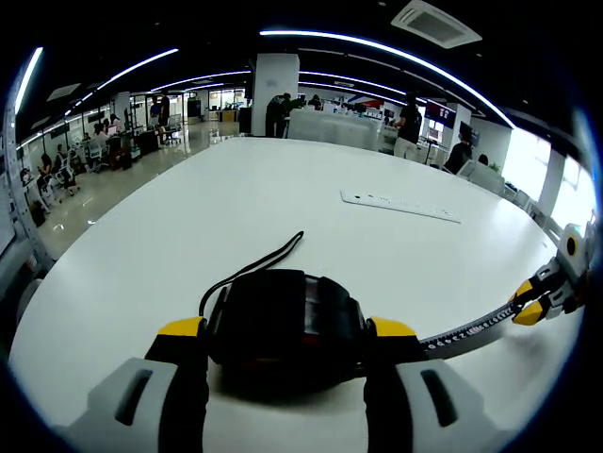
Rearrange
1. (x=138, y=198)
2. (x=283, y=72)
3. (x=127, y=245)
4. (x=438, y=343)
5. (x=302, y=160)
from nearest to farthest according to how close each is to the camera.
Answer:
(x=438, y=343), (x=127, y=245), (x=138, y=198), (x=302, y=160), (x=283, y=72)

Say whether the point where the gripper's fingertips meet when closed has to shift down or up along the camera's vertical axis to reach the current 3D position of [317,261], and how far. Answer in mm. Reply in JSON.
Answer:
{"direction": "up", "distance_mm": 23}

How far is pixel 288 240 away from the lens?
0.804 feet

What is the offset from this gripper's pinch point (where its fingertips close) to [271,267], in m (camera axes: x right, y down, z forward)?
(-0.027, -0.018, 0.090)

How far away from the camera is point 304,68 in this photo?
4422 millimetres

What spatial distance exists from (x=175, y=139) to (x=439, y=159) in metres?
6.230

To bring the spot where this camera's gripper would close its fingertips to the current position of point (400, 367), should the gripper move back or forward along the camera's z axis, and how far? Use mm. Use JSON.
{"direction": "back", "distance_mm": 60}

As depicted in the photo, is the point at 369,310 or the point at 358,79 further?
the point at 358,79

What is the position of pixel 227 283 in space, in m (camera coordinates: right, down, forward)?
(-0.060, 0.049, 0.168)

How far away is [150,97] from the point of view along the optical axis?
3.545 meters

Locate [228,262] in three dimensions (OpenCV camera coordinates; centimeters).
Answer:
(-7.1, 3.6, 20.4)

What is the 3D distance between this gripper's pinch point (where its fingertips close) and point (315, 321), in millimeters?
49

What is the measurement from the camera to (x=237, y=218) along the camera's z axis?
0.906 feet

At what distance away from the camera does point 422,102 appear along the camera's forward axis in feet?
13.490

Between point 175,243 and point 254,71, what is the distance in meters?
5.724

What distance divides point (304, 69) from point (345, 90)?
137.9 centimetres

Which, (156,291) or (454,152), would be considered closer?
(156,291)

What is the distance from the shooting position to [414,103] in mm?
2001

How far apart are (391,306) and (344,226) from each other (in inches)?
5.39

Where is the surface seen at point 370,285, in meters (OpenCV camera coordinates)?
(0.080, 0.059, 0.191)

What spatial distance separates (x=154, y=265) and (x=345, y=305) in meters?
0.209

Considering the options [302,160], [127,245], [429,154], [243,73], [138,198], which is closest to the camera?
[127,245]

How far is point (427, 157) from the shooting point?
261.4cm

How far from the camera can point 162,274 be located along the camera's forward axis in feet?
0.579

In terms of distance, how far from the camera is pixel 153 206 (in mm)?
289

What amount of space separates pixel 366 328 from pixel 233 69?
6.532 metres

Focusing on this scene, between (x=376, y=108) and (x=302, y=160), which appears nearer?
(x=302, y=160)
